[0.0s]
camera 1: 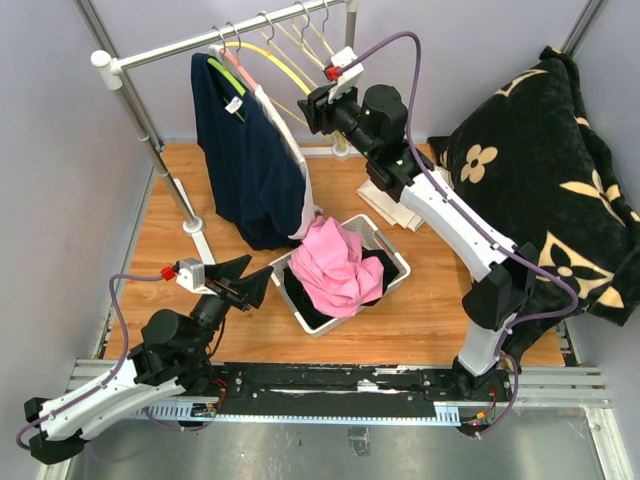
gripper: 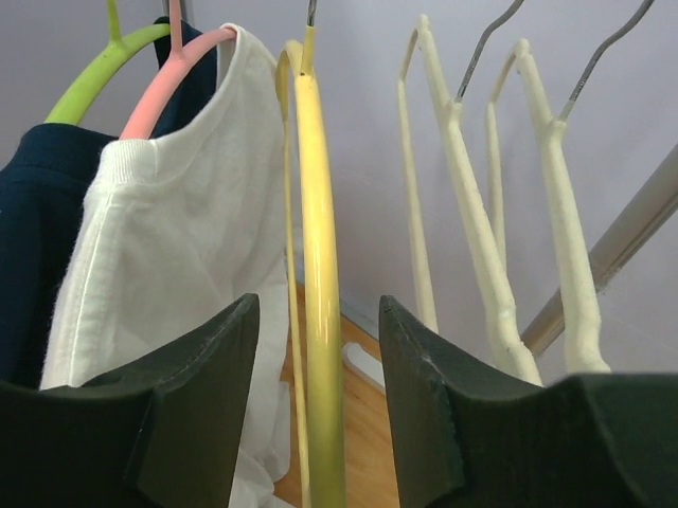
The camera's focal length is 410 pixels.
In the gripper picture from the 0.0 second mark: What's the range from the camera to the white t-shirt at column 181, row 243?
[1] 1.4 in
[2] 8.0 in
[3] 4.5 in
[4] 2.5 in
[2]
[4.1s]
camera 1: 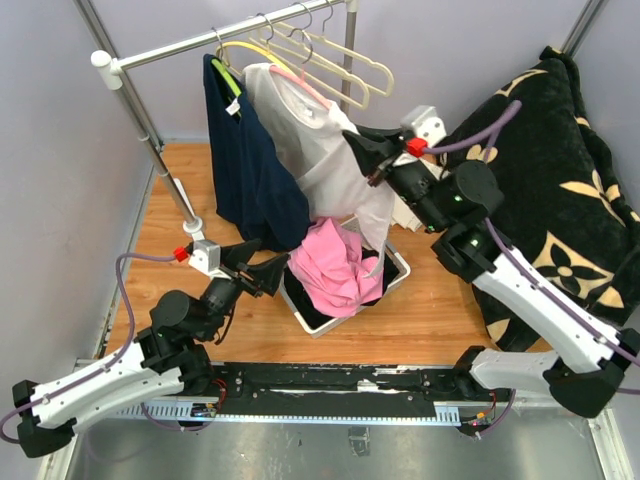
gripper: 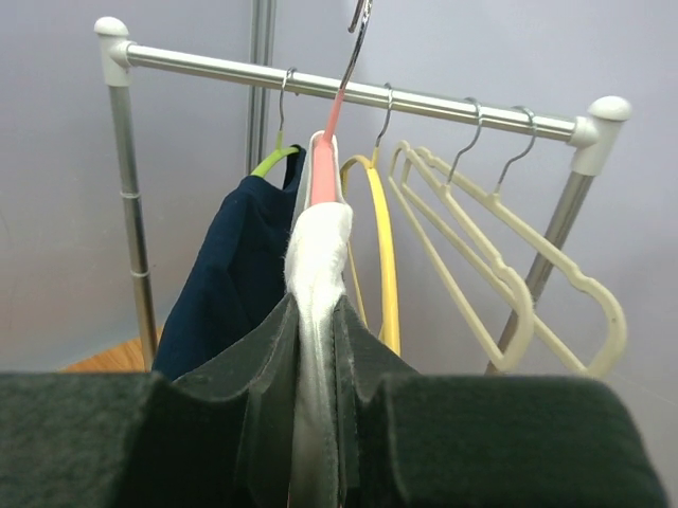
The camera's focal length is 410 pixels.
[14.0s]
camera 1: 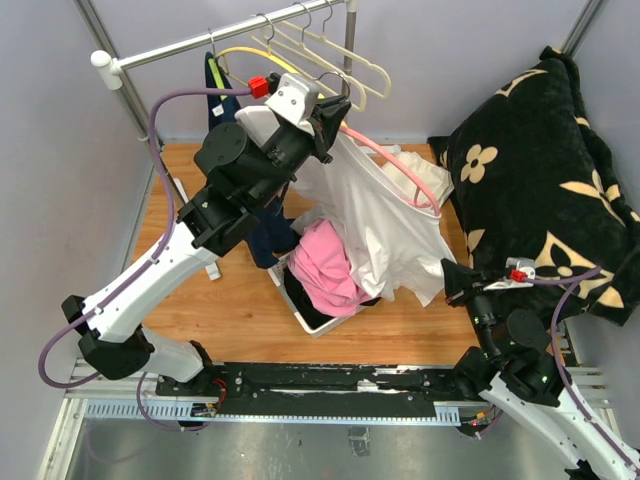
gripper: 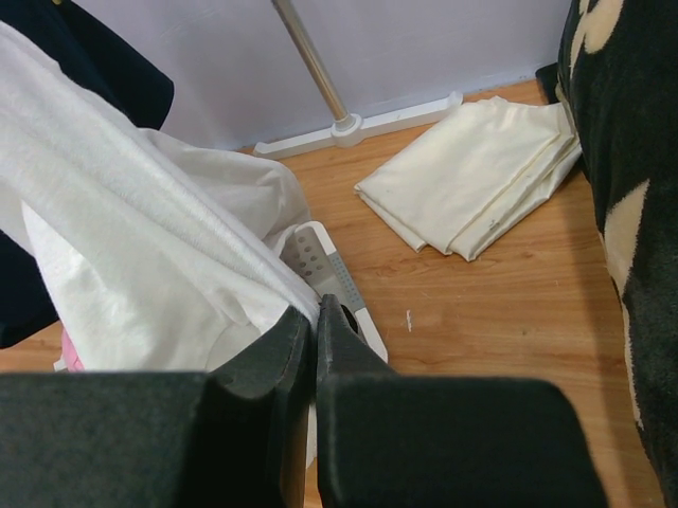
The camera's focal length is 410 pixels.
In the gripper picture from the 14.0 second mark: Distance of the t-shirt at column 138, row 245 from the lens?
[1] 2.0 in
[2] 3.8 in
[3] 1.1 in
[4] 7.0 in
[4]
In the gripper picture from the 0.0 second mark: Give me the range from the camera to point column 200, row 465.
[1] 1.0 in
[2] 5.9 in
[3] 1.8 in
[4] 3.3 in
[4]
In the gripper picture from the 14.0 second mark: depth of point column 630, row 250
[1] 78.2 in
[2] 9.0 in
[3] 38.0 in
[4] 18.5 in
[2]
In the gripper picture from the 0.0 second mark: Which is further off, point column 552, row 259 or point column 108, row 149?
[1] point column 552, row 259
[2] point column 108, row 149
[1]
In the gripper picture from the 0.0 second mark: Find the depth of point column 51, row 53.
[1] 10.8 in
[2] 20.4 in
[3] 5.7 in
[2]
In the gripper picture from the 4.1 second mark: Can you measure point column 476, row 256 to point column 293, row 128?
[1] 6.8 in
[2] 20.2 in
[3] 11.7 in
[2]
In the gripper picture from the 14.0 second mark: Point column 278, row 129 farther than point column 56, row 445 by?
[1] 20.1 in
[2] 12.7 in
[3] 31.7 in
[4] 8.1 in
[3]
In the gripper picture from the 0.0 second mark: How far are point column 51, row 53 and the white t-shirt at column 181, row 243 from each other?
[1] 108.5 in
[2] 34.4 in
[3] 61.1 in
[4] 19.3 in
[4]
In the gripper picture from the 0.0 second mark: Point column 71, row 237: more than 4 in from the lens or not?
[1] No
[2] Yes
[2]
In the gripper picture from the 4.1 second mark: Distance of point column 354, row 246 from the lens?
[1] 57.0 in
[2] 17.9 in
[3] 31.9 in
[3]
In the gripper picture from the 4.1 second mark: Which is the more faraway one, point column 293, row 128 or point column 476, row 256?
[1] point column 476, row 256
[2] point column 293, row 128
[2]
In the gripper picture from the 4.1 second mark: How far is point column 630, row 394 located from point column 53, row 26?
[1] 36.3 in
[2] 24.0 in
[1]
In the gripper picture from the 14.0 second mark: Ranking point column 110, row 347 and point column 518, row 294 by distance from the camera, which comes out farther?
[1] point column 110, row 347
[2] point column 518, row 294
[2]
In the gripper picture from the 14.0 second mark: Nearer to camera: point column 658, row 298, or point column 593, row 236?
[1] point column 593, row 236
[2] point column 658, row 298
[2]
